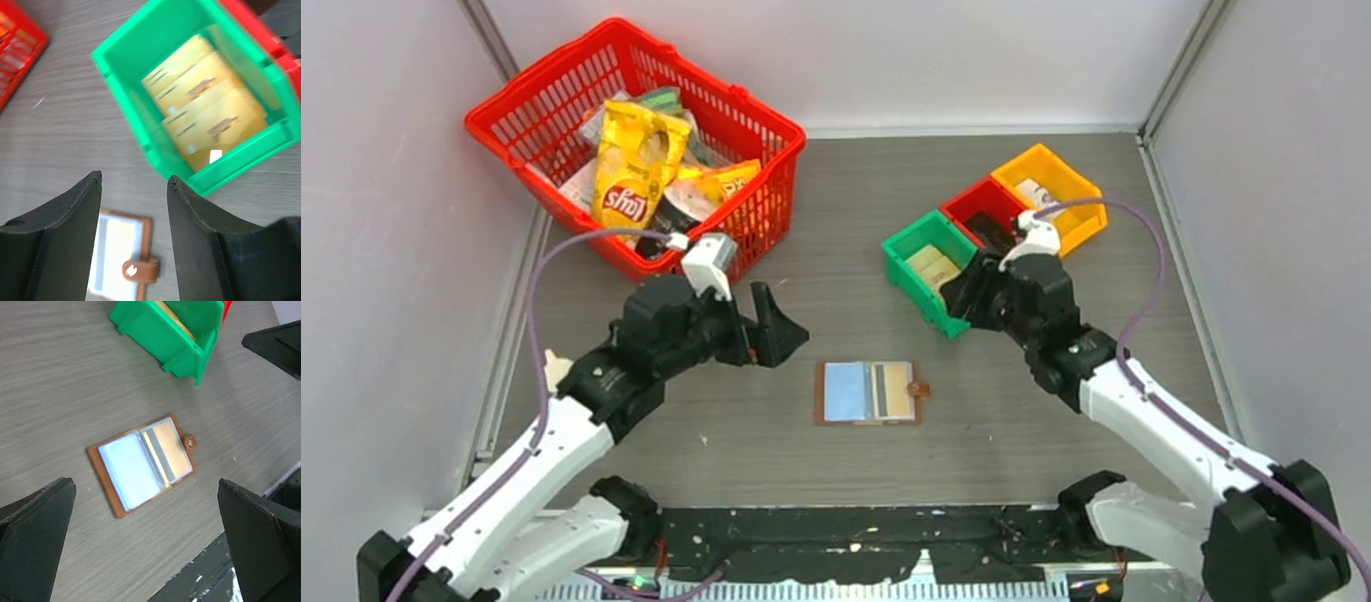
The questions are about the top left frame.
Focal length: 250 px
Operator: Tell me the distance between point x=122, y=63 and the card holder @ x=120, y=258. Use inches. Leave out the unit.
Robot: 8.8
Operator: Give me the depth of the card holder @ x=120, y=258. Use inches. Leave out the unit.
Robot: 11.2
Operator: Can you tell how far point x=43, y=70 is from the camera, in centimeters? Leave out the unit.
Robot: 39.5
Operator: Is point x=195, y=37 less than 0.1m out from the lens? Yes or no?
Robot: no
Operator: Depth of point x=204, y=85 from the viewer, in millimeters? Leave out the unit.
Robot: 272
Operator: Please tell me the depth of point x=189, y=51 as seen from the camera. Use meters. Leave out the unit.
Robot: 0.285
